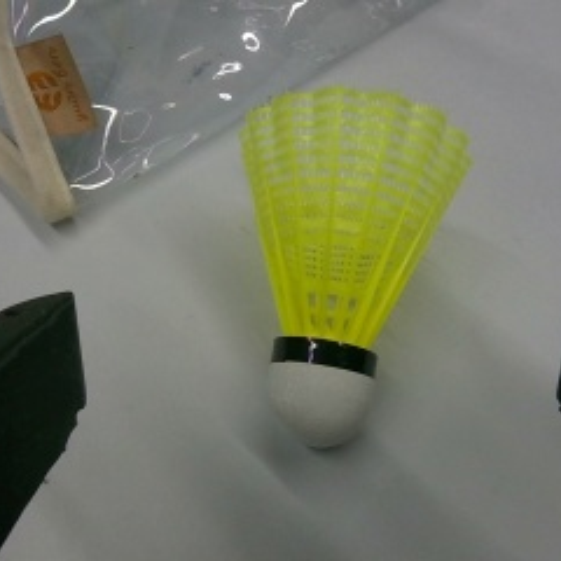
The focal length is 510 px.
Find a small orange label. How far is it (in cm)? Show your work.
Pixel: (40, 73)
Opposite edges: (32, 97), (80, 79)
Size in the image = √((80 - 32)² + (97 - 79)²) = 51 px
True size ≈ 1.7 cm
Depth = focal length · true size / size in the image = 510 · 1.7 / 51 = 17.0 cm
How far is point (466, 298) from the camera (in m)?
0.16
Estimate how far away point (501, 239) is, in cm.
16.9
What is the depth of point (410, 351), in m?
0.15
